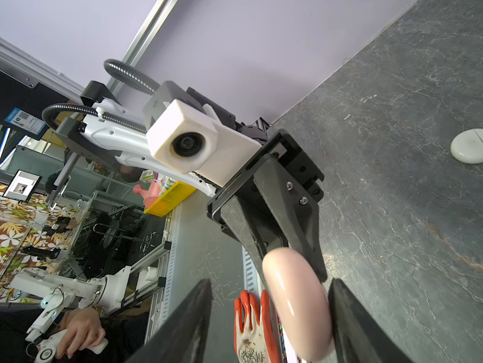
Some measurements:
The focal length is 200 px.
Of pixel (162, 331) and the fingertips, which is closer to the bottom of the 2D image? pixel (162, 331)
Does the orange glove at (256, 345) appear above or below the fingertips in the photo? below
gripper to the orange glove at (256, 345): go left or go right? left
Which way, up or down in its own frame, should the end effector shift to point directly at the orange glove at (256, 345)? down
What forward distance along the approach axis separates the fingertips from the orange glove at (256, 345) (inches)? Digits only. 5.5
